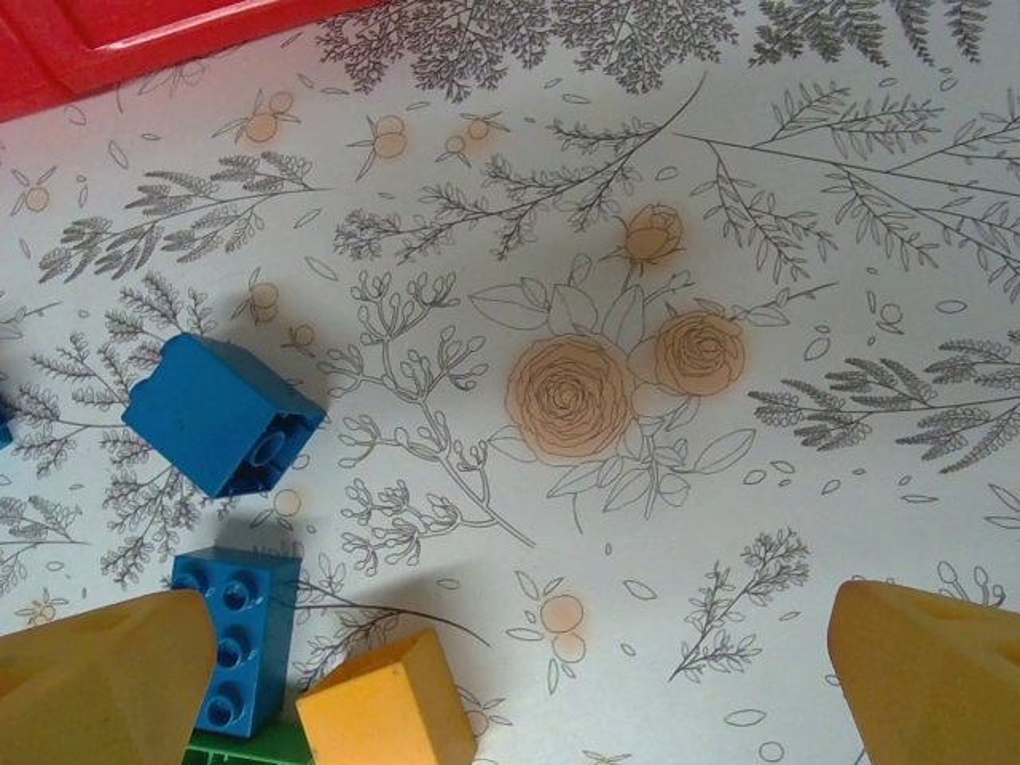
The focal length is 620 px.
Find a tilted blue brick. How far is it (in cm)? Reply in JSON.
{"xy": [223, 415], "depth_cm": 17.3}
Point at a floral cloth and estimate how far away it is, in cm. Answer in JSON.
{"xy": [716, 192], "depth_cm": 19.3}
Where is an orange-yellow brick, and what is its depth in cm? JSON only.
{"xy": [384, 711], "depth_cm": 16.0}
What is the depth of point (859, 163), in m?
0.188
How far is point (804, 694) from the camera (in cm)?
17.5
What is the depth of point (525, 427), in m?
0.193
